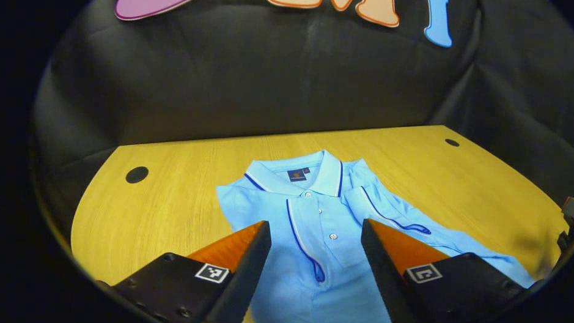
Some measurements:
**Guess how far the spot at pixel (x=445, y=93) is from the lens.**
0.497 m

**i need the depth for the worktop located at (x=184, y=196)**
0.271 m

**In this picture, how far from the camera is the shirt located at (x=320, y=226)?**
0.234 m

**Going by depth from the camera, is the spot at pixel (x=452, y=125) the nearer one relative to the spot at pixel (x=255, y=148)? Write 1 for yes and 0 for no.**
0

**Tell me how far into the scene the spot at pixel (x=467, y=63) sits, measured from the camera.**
0.426 m

